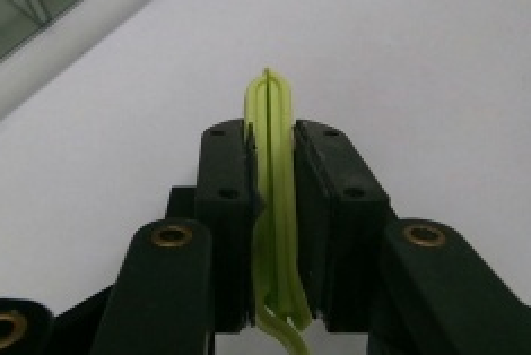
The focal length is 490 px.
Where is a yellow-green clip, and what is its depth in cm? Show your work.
Pixel: (276, 206)
Endpoints: (262, 76), (287, 353)
Span in the image = sqrt((287 - 262)**2 + (353 - 76)**2) = 278 px
Physical span ~ 5.3 cm
Depth = focal length * physical span / span in the image = 490 * 5.3 / 278 = 9.3 cm
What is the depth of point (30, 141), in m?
0.152
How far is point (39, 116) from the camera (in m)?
0.157
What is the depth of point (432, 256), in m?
0.069
